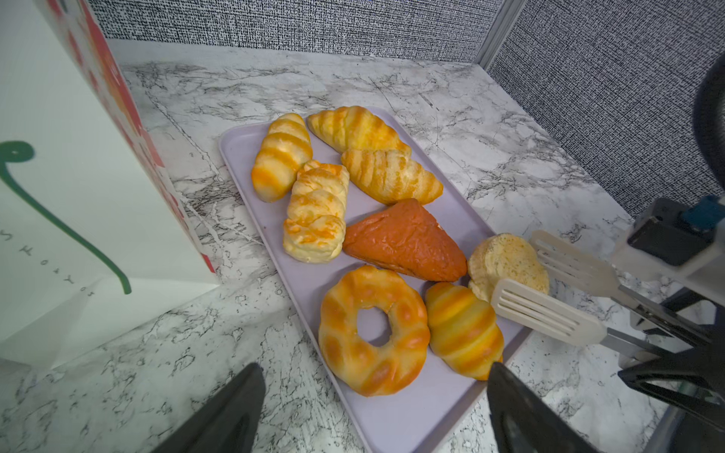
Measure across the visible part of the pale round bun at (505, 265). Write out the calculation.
Real size ~ 8.1 cm
Edges: (467, 270), (539, 262)
Apparent size = sqrt((539 - 467)**2 + (270 - 262)**2) = 72 px
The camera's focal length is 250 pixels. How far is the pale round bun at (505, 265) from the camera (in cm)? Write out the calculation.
Depth = focal length * real size / apparent size = 250 * 8.1 / 72 = 28.1 cm
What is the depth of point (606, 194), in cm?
52.0
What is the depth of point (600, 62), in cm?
54.4
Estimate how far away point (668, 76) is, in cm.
46.9
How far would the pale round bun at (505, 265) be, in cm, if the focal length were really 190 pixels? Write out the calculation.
Depth = focal length * real size / apparent size = 190 * 8.1 / 72 = 21.4 cm
